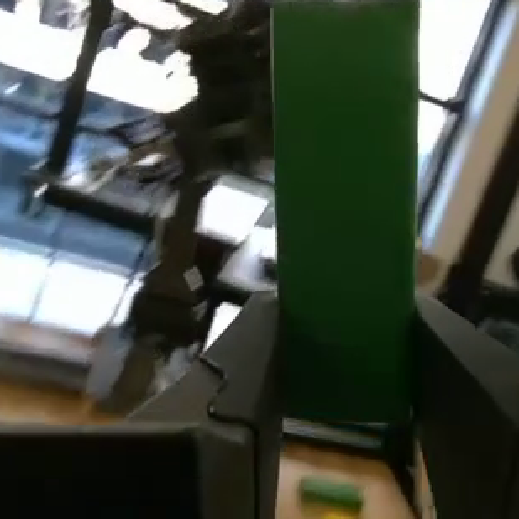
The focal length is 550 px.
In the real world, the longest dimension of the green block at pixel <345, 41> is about 7 cm.
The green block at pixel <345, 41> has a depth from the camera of 9 cm.
